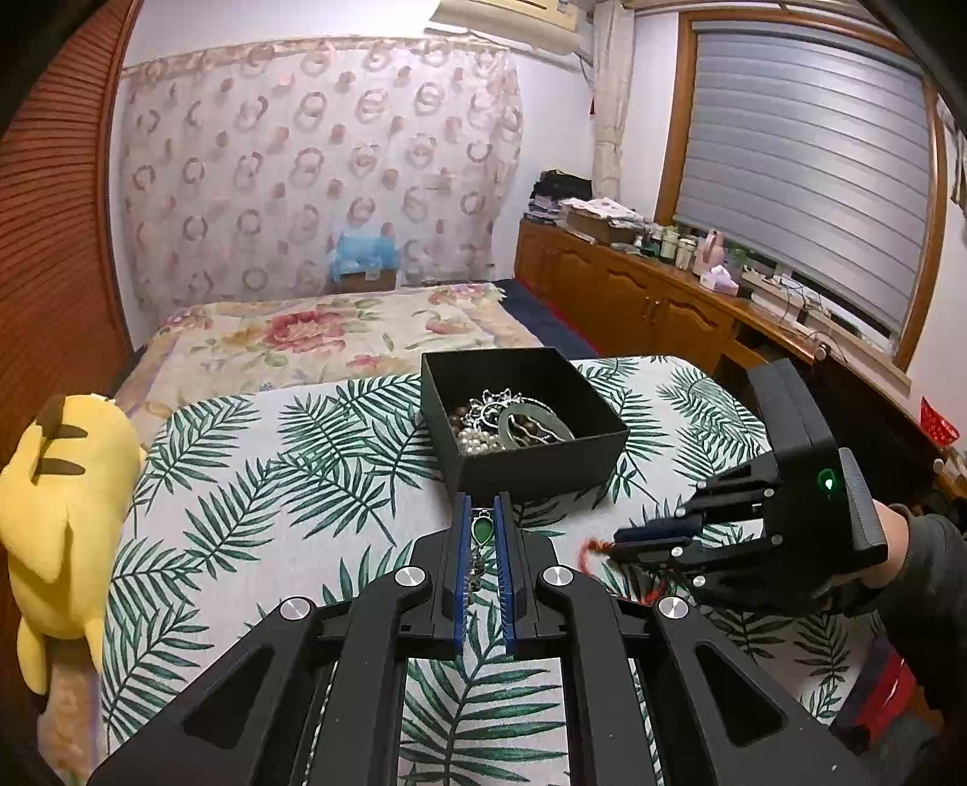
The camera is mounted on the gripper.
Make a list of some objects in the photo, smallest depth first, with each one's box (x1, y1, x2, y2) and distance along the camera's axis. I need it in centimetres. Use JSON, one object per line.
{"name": "black box", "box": [421, 348, 629, 507], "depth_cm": 32.2}
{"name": "tissue box", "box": [699, 265, 739, 296], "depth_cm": 121.8}
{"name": "pink bottle", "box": [708, 232, 726, 270], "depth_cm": 132.8}
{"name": "pink bottle", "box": [692, 229, 717, 277], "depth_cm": 139.8}
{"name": "glass jar", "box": [675, 238, 697, 271], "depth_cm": 148.0}
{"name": "glass jar", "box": [659, 227, 679, 264], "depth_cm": 159.1}
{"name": "blue plastic bag", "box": [331, 234, 399, 283], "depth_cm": 184.2}

